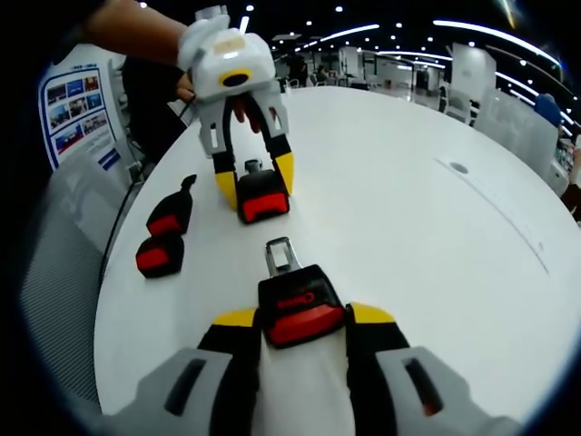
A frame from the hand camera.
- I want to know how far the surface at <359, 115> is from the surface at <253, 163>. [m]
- 0.407 m
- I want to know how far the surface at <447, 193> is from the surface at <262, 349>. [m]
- 0.279 m
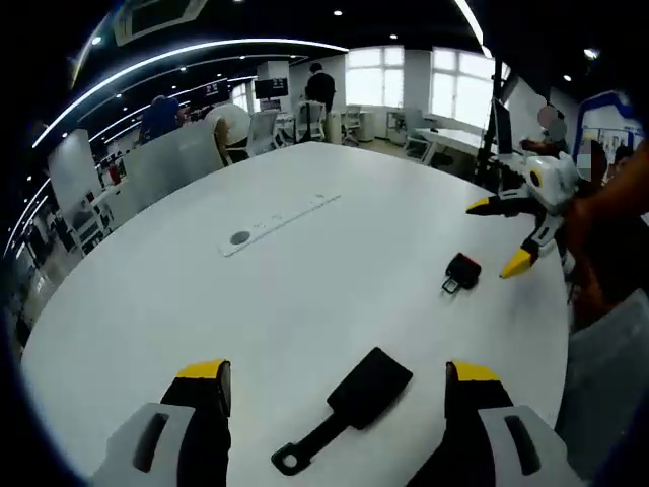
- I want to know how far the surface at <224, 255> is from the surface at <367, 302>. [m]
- 0.260 m
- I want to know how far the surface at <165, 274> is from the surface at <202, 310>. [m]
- 0.148 m
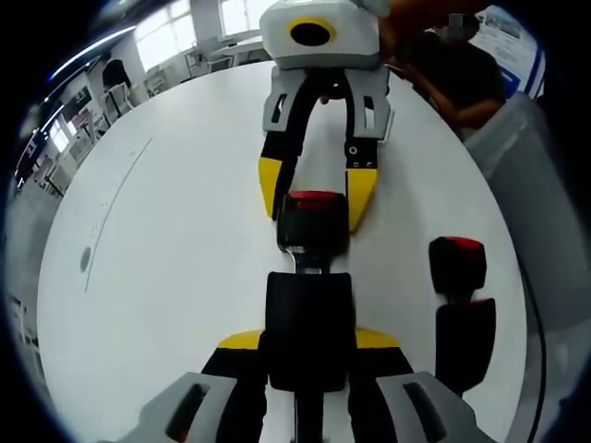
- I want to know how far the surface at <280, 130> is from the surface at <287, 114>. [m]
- 0.014 m
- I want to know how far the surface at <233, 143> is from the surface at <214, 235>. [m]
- 0.130 m
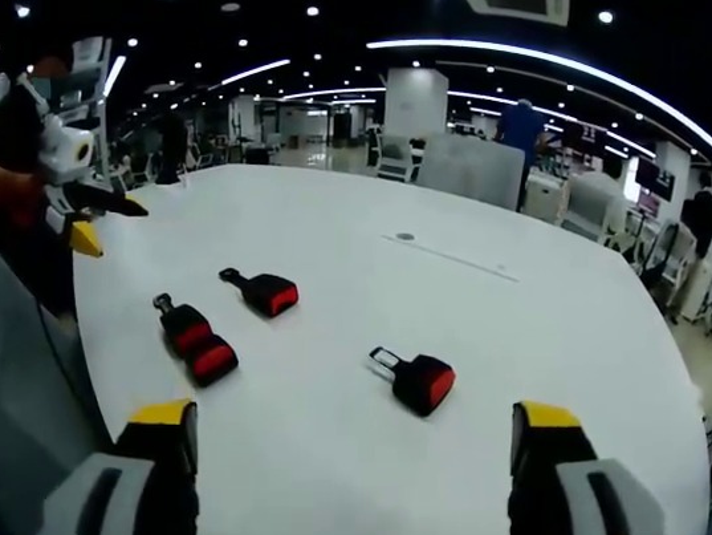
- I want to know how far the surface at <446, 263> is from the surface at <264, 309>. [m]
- 0.335 m
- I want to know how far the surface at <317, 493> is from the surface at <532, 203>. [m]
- 2.959 m
